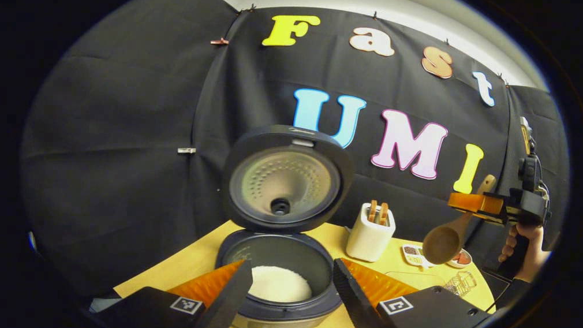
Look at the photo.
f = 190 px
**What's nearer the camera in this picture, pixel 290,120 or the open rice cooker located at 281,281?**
open rice cooker located at 281,281

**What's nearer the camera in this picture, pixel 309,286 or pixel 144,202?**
pixel 309,286

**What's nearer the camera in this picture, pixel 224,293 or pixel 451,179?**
pixel 224,293

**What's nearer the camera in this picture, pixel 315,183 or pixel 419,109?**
pixel 315,183

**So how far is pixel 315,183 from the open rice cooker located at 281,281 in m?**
0.268

